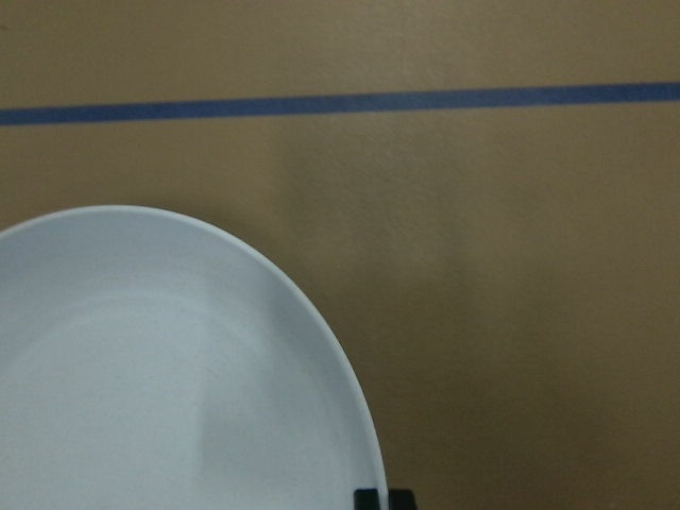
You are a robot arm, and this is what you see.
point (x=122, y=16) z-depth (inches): 11
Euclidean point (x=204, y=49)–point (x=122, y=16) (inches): 2
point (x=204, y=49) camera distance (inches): 10
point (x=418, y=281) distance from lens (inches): 8
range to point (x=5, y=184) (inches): 10
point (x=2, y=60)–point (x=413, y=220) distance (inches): 9
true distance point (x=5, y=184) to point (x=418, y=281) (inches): 8
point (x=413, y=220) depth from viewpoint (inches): 9
